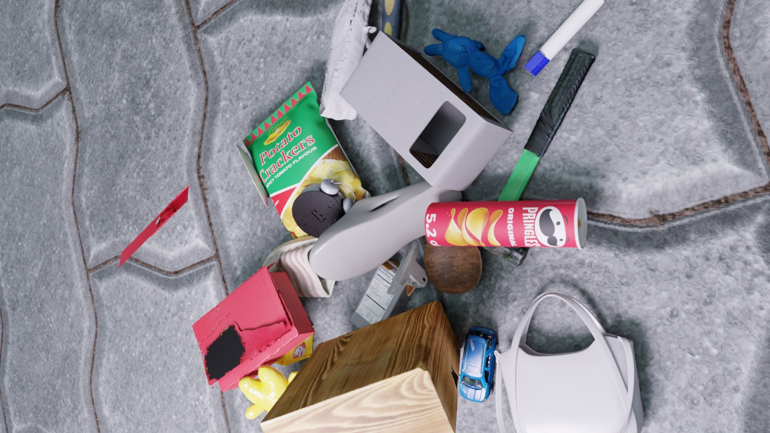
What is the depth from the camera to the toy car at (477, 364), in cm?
87.1
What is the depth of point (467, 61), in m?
0.807
